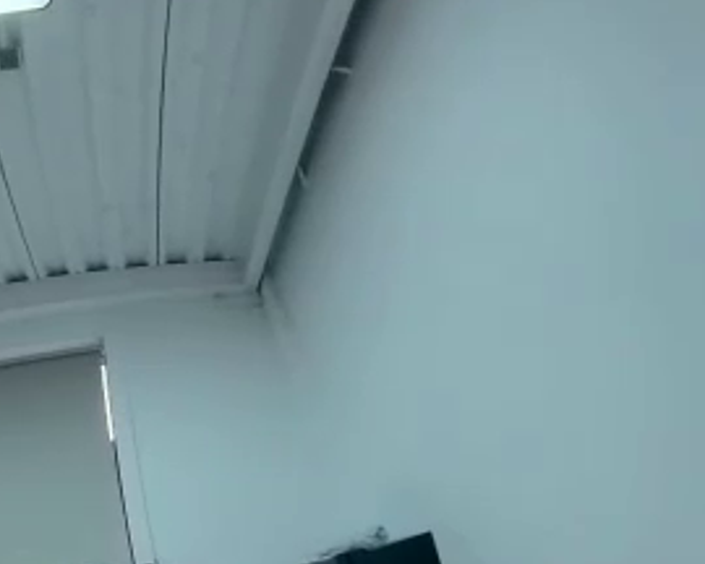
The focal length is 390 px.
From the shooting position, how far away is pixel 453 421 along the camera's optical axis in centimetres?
129.8

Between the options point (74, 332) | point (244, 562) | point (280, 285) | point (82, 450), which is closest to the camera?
point (244, 562)

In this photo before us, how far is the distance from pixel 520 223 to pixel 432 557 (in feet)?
3.774

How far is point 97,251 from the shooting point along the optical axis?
2.089m

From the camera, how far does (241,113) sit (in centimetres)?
193.0

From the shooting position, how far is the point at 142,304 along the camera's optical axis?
2.263 meters

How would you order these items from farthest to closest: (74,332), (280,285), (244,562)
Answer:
1. (280,285)
2. (74,332)
3. (244,562)

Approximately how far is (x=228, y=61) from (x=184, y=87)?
222 millimetres

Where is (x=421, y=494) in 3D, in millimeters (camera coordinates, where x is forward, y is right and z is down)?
(1360, 295, 772)

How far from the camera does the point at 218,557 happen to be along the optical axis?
1.422m

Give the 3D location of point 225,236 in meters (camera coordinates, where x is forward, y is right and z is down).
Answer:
(2.469, -0.772, -0.311)

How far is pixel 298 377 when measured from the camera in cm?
222.4

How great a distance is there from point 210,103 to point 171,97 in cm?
18.2

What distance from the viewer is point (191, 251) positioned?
2.445m

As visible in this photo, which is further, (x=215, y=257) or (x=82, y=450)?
(x=215, y=257)

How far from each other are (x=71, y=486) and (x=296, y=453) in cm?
125.8

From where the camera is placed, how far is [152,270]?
7.711 feet

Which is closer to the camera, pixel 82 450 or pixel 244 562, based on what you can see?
pixel 244 562

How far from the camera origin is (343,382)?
1869 mm

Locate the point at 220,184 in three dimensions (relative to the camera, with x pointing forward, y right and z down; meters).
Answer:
(2.173, -0.693, -0.564)

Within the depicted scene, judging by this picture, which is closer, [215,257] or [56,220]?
[56,220]

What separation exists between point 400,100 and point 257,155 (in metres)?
0.864

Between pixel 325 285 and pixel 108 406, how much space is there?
4.526 feet
